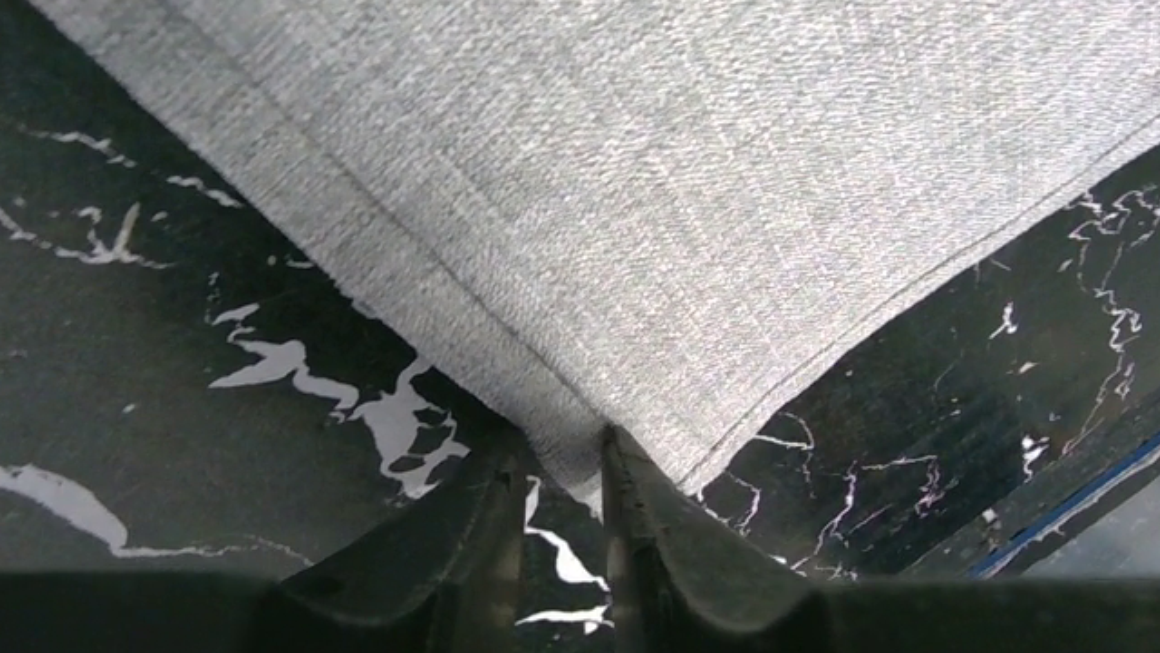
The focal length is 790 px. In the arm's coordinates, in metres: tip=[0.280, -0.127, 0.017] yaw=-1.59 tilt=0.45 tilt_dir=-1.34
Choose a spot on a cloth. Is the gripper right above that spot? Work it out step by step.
Cloth: pixel (635, 133)
Where the gripper would land: (556, 431)
Error right in the picture: about 0.014 m
Error up in the picture: about 0.059 m
Picture right, in the arm's axes = (cos(yaw), sin(yaw)) = (cos(-1.59), sin(-1.59)) = (-0.019, -1.000)
Picture up, in the arm's axes = (-sin(yaw), cos(yaw)) = (1.000, -0.019)
Move = error right * picture right + error up * picture up = 0.014 * (-0.019, -1.000) + 0.059 * (1.000, -0.019) = (0.059, -0.015) m
Target = tip + move = (0.280, -0.127) + (0.059, -0.015) = (0.339, -0.142) m
Length of the move = sqrt(0.059^2 + (-0.015)^2) = 0.061 m
Lined up (within 0.02 m)? 0.061 >= 0.02, so no
